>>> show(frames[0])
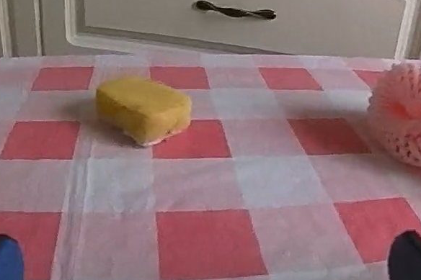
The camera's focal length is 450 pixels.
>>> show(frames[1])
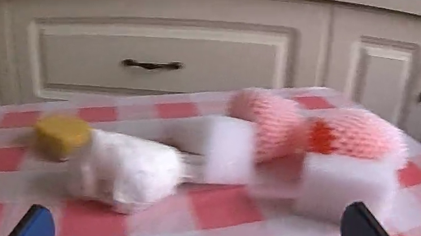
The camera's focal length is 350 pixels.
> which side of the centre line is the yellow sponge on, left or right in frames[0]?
Left
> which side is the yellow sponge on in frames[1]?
Left
